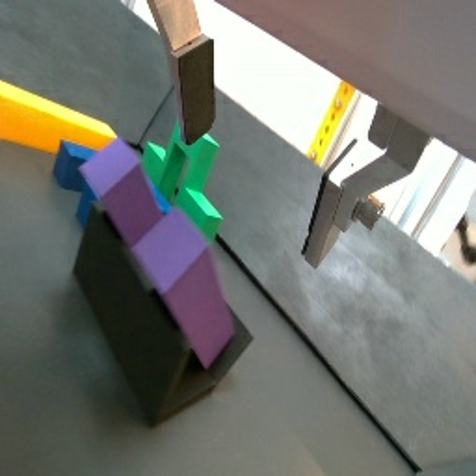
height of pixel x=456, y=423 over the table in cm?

4.8

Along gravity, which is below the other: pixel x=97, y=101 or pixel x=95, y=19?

pixel x=97, y=101

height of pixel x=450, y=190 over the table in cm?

22.0

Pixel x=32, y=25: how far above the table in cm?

7.8

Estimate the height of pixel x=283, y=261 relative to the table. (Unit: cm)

3.8

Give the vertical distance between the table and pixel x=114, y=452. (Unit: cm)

0.0

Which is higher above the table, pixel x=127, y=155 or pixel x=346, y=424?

pixel x=127, y=155

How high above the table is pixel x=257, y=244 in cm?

3.1

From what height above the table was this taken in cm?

14.7

